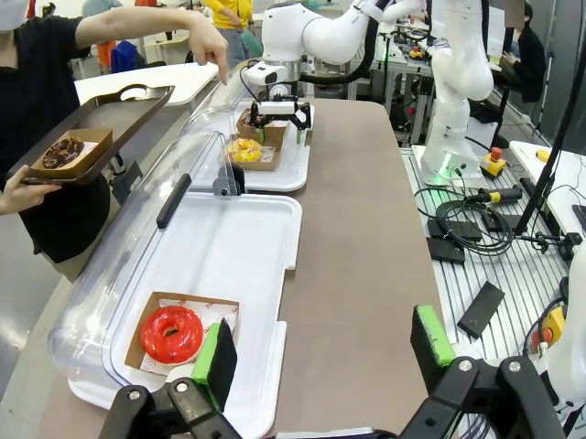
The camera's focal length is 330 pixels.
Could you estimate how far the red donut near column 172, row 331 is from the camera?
17.0 in
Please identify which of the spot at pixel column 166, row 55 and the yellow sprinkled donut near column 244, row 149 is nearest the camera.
The yellow sprinkled donut near column 244, row 149
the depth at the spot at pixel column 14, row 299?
55.7 in
